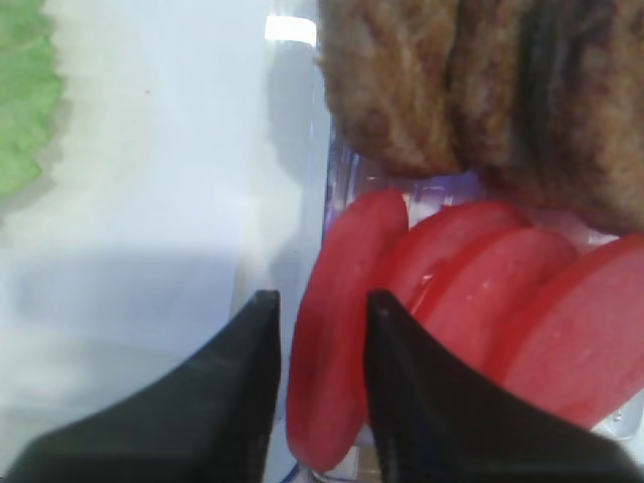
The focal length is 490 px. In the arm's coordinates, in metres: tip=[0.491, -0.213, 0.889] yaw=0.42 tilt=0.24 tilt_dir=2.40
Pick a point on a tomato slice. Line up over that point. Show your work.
Tomato slice: pixel (325, 420)
Spot straight below the gripper: (323, 327)
Error right in the picture ~ 0.001 m
Error up in the picture ~ -0.022 m
Picture right, in the arm's axes = (cos(yaw), sin(yaw)) = (cos(0.42), sin(0.42)) = (0.913, 0.408)
Picture up, in the arm's axes = (-sin(yaw), cos(yaw)) = (-0.408, 0.913)
Move = error right * picture right + error up * picture up = 0.001 * (0.913, 0.408) + (-0.022) * (-0.408, 0.913) = (0.010, -0.020) m
Target = tip + move = (0.491, -0.213) + (0.010, -0.020) = (0.501, -0.233) m
Length of the move = sqrt(0.010**2 + (-0.020)**2) = 0.022 m
Lined up already (within 0.02 m)? 0.022 >= 0.02, so no
